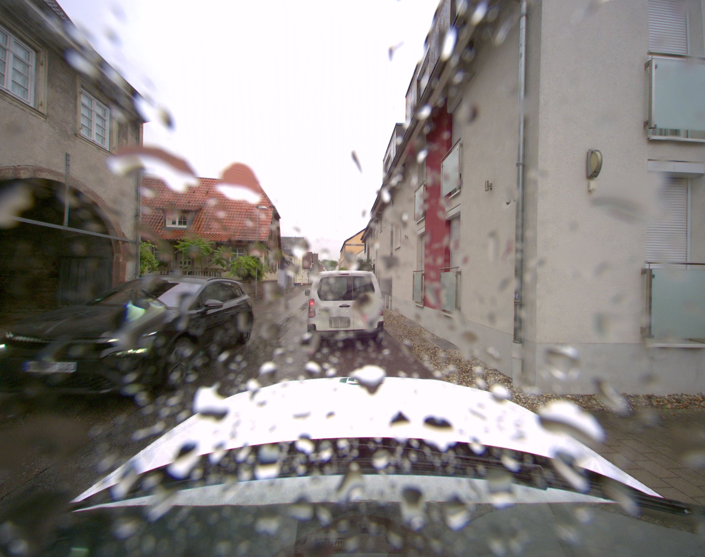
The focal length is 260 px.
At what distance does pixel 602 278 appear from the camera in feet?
12.3

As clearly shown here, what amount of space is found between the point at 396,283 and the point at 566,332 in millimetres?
9199

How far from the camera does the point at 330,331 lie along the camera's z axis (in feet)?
18.9

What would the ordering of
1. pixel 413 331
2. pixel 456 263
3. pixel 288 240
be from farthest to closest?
pixel 288 240 > pixel 413 331 > pixel 456 263

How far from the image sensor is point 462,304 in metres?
5.83

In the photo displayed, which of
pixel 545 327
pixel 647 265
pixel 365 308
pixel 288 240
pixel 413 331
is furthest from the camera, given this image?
pixel 288 240

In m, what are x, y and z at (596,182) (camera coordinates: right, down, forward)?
(3.39, -1.32, 3.74)

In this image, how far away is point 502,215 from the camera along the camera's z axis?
442 centimetres

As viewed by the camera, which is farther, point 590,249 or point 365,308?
point 365,308

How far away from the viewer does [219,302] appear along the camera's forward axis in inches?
198

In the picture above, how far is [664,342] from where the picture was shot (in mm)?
3717

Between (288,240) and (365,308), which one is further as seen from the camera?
(288,240)

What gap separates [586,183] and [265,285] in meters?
19.7

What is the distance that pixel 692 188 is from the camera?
12.8 feet

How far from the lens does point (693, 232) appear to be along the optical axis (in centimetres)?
389

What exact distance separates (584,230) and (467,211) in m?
2.23

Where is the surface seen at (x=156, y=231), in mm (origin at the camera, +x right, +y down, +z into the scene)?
(-13823, -3068, 18140)

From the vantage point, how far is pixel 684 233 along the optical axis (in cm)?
397

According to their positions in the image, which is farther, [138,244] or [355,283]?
[138,244]

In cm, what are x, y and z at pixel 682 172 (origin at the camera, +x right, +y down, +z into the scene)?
(472, -150, 383)

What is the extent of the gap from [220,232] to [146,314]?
56.5 ft

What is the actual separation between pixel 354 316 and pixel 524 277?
131 inches

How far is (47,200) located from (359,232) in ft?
157
